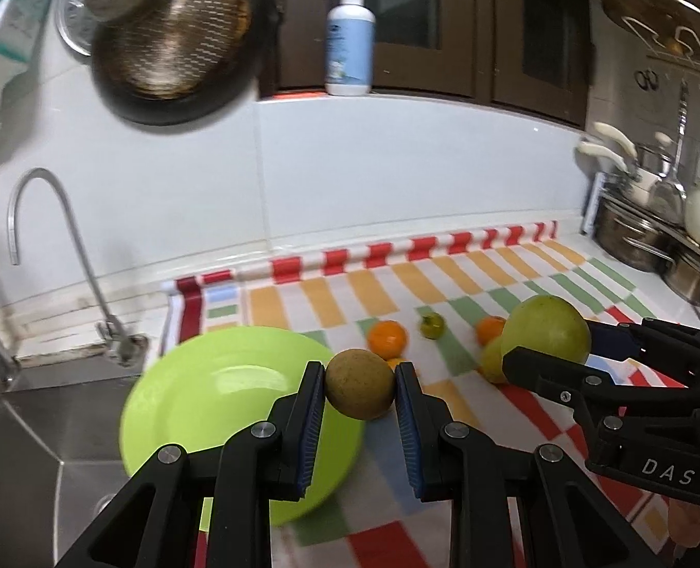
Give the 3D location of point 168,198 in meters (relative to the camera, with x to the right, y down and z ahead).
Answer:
(-0.230, -0.109, 0.344)

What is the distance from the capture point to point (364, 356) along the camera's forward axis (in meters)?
0.114

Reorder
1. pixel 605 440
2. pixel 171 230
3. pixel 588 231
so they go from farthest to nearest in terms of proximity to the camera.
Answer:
1. pixel 588 231
2. pixel 171 230
3. pixel 605 440

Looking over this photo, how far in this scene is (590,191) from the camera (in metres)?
0.595

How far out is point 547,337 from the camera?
0.128m

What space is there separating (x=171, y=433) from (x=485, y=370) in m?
0.296

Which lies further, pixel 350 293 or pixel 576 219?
pixel 576 219

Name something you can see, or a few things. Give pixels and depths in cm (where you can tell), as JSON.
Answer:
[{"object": "sink", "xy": [29, 430]}, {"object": "small brown fruit", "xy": [359, 382], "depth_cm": 10.6}, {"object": "green plate", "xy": [219, 394], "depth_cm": 26.9}]

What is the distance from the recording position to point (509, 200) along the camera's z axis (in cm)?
52.5

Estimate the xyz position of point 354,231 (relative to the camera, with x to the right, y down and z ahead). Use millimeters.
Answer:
(7, -77, 459)

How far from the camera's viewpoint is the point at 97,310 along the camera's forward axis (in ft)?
1.174

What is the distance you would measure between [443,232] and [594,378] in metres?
0.420

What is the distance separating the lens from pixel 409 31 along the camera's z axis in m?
0.382

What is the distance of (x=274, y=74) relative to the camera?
36.2 centimetres

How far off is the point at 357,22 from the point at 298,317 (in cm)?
38.6

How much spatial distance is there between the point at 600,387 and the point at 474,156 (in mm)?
455

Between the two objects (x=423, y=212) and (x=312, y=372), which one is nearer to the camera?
(x=312, y=372)

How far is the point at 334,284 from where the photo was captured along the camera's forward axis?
1.433 ft
